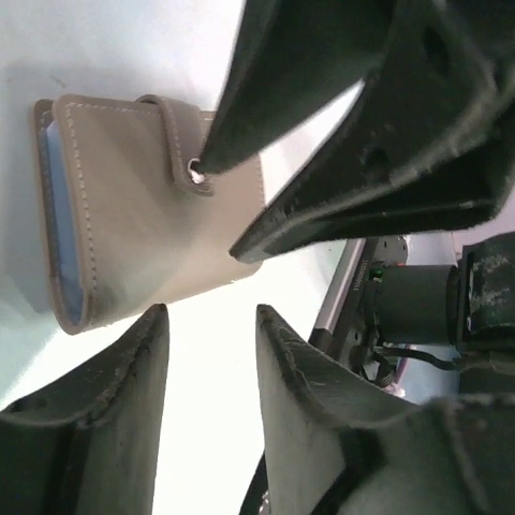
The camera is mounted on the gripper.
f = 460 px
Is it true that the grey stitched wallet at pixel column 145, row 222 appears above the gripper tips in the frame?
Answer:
yes
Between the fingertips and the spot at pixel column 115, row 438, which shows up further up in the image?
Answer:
the fingertips
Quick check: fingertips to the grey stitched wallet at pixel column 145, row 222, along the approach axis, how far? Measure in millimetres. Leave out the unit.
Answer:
27
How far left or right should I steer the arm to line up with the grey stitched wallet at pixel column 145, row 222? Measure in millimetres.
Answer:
left 22
